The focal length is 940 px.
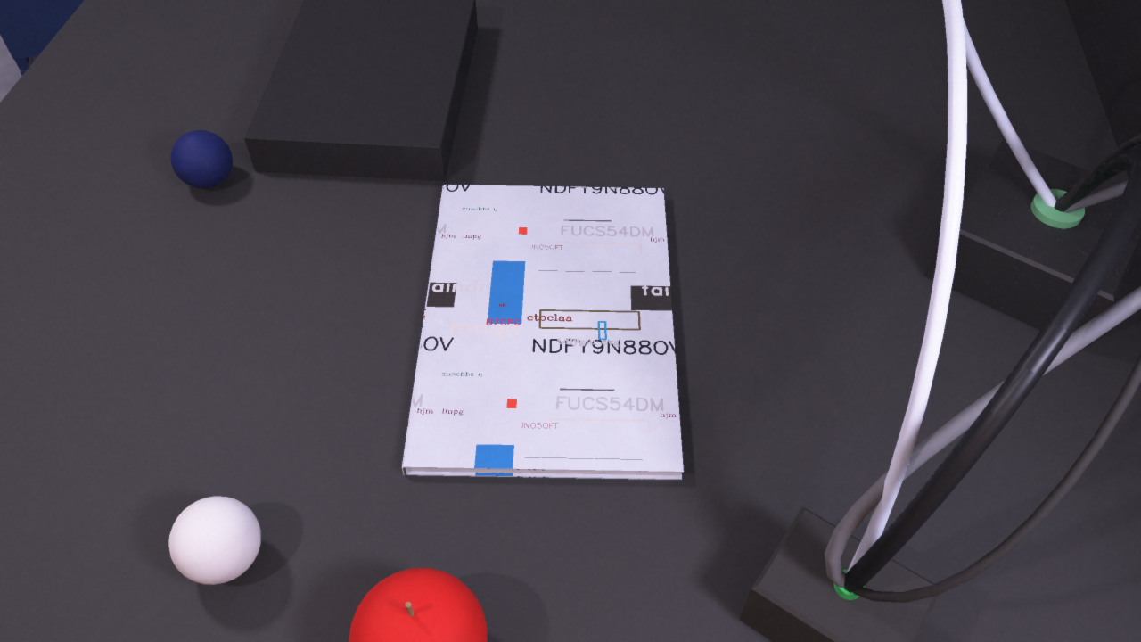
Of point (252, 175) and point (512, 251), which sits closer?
point (512, 251)

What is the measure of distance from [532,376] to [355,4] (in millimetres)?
377

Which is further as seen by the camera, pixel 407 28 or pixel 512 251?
pixel 407 28

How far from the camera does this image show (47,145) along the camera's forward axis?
0.683 meters

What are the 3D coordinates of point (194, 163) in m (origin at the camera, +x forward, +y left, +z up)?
(0.626, 0.251, 0.105)

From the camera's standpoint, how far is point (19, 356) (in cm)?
56.2

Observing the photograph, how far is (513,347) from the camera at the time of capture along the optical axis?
55.9 centimetres

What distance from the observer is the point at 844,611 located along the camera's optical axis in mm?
425

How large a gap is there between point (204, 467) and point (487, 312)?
0.601ft

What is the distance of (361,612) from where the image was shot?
0.416 metres

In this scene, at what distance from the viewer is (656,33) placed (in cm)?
77.8

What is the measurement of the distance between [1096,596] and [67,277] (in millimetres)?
626

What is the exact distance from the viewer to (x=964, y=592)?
47.4 centimetres

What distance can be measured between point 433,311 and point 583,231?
0.116 meters

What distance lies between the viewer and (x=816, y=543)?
0.445m

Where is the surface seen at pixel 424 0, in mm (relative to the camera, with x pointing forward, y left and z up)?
(749, 117, 256)

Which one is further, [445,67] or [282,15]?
[282,15]
